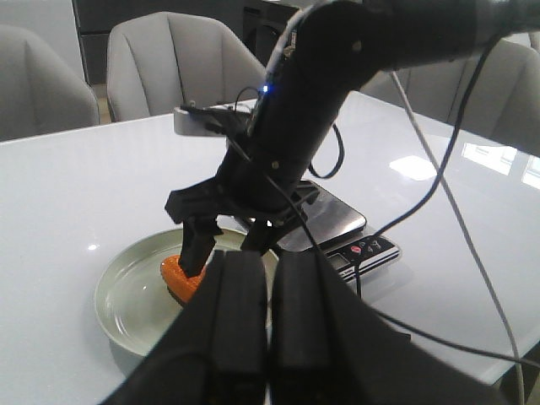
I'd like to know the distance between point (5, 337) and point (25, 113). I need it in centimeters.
77.7
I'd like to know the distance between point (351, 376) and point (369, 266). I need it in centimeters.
43.2
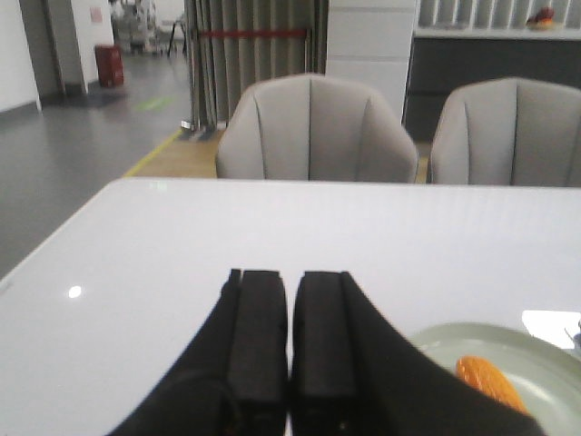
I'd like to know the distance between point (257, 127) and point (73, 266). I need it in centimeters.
62.2
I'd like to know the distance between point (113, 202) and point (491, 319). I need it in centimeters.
61.5
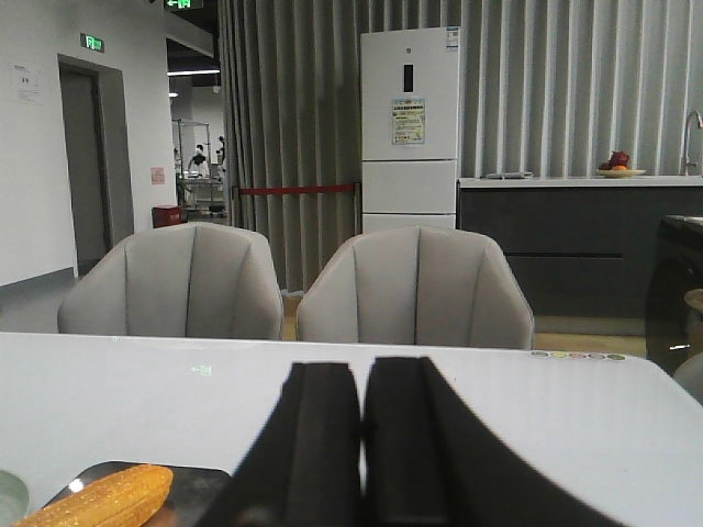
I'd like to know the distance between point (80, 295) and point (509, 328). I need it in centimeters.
90.4
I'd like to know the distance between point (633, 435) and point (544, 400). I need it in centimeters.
11.1
